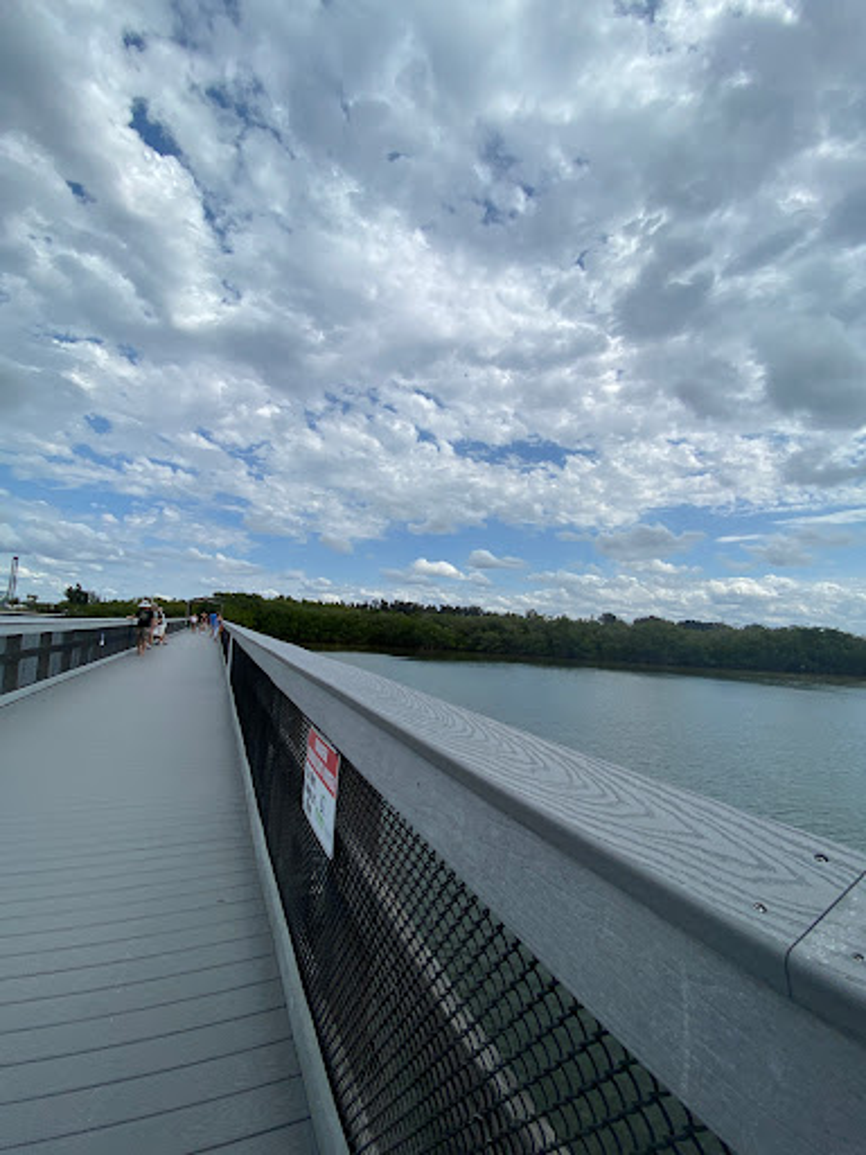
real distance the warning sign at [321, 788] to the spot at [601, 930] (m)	1.2
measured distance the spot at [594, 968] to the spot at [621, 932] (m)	0.1
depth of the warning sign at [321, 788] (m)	2.6
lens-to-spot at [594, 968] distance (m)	1.7
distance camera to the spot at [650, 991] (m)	1.6
